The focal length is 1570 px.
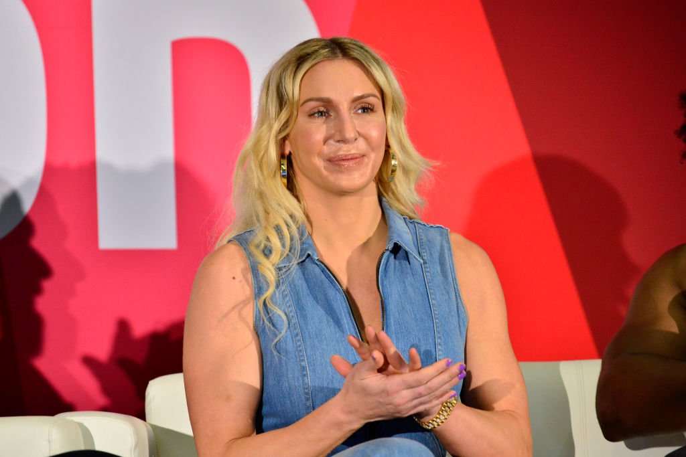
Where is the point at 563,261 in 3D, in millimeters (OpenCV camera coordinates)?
(859, 131, 6117)

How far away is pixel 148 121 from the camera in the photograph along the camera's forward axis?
588 centimetres

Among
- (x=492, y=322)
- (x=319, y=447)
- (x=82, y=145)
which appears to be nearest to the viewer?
(x=319, y=447)

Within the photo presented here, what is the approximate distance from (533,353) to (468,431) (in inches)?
104

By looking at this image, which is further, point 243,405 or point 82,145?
point 82,145

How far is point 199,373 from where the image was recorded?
3664 mm

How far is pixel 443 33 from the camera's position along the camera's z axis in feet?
19.7

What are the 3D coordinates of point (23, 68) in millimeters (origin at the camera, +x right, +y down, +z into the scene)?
(-1196, -599, 5859)

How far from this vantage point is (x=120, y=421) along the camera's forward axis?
15.1 ft

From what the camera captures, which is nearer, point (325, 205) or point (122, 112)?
point (325, 205)

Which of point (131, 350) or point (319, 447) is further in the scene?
point (131, 350)

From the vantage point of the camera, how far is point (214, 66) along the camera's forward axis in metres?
5.89

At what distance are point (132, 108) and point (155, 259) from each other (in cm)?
57

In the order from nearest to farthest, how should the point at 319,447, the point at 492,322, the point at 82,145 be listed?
1. the point at 319,447
2. the point at 492,322
3. the point at 82,145

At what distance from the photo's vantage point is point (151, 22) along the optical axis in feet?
19.3

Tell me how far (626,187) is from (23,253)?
233cm

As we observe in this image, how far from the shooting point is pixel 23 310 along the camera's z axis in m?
5.88

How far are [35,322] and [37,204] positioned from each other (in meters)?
0.44

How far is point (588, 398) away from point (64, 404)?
6.62 ft

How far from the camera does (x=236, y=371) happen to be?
367 cm

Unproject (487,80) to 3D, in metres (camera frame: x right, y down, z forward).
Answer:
(0.56, -0.57, 6.04)

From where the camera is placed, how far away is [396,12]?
5.99 metres

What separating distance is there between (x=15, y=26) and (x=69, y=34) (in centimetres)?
20
